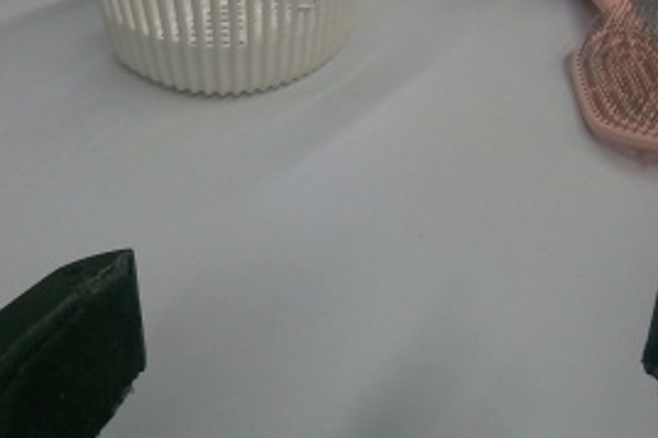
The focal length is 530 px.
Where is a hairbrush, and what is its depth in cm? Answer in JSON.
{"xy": [651, 101], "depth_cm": 30.3}
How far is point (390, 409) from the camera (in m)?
0.183
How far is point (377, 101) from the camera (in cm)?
29.2
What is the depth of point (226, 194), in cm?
23.7
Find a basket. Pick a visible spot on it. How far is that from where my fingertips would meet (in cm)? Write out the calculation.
Where the fingertips would meet: pixel (392, 270), depth ≈ 11.4 cm
Basket: pixel (231, 11), depth ≈ 24.0 cm
Ahead = object depth − fingertip depth = 24.0 − 11.4 = 12.6 cm
Right of the fingertips ≈ -6.2 cm
Down from the fingertips ≈ -10.9 cm
Total distance = √(ahead² + right² + down²) = √(12.6² + (-6.2)² + (-10.9)²) = 17.8 cm
